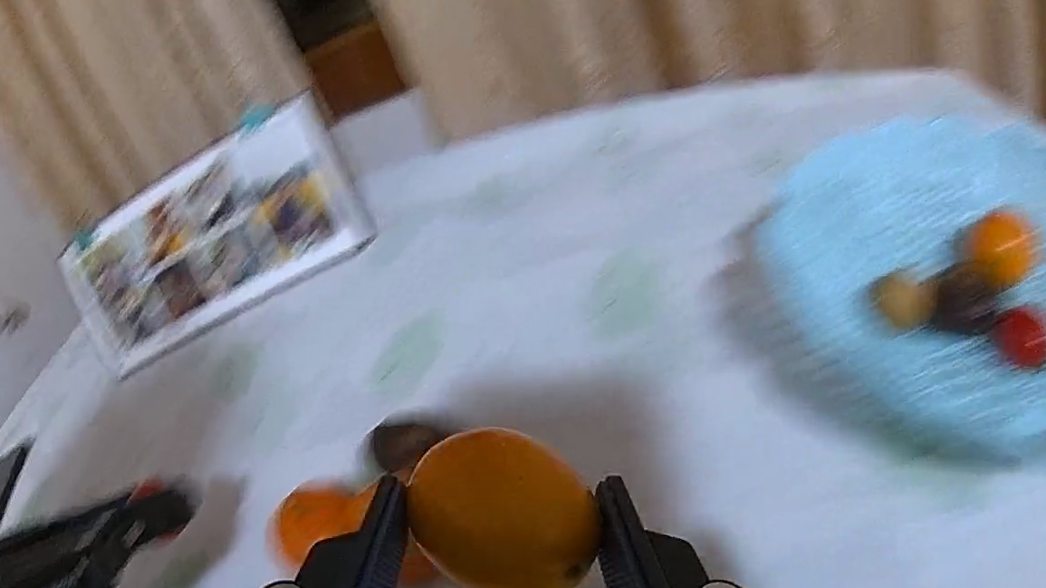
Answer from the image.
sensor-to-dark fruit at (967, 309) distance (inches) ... 6.4
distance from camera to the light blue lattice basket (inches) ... 8.6
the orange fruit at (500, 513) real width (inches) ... 1.6
